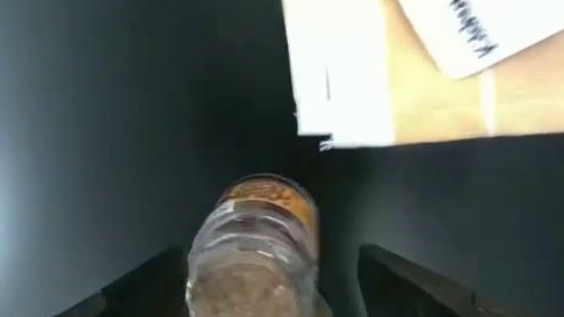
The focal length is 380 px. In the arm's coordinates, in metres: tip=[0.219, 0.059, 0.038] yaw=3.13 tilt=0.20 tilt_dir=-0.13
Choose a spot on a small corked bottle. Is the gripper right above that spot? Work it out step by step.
Small corked bottle: at (253, 267)
Where the gripper would land: (274, 259)
Error right in the image ≈ -0.005 m
Error up in the image ≈ 0.001 m
Image right, in the arm's axes = (cos(yaw), sin(yaw)) = (cos(3.13), sin(3.13)) = (-1.000, 0.012)
Image up, in the arm's axes = (-sin(yaw), cos(yaw)) = (-0.012, -1.000)
Move = error right × image right + error up × image up = -0.005 × (-1.000, 0.012) + 0.001 × (-0.012, -1.000) = (0.005, -0.001) m
Goal = tip + move = (0.219, 0.059) + (0.005, -0.001) = (0.224, 0.058) m
Length of the move = √(0.005² + (-0.001)²) = 0.005 m
Lined up (within 0.02 m)? 0.005 < 0.02, so yes
